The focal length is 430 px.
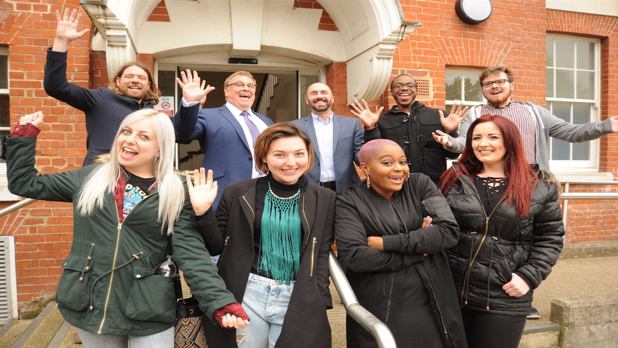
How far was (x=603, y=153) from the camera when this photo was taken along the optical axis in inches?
248

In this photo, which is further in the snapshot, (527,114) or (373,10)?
(373,10)

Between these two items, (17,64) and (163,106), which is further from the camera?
(163,106)

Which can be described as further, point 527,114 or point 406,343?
point 527,114

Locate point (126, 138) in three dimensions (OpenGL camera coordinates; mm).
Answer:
(-814, 157, -1935)

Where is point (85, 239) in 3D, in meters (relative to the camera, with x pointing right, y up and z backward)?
(-0.94, -0.27, -1.82)

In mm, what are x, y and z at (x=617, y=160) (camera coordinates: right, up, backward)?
(4462, 198, -6281)

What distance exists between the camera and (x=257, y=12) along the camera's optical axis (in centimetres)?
468

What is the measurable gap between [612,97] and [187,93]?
20.7ft

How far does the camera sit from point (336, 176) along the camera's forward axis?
3.26m

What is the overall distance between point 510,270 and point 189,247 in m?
1.56

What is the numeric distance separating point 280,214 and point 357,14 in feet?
10.5

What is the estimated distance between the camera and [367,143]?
7.45ft

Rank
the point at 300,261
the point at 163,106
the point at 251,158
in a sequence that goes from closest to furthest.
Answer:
the point at 300,261
the point at 251,158
the point at 163,106

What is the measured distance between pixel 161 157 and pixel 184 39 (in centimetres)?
297

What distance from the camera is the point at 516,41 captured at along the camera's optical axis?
560 cm

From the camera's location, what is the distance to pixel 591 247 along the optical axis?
5.71m

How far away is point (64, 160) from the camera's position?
167 inches

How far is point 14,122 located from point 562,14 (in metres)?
6.80

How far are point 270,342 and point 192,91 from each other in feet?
4.95

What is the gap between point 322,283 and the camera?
6.67 ft

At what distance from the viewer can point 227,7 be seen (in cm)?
465

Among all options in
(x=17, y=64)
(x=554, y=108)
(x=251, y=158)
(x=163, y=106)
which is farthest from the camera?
(x=554, y=108)
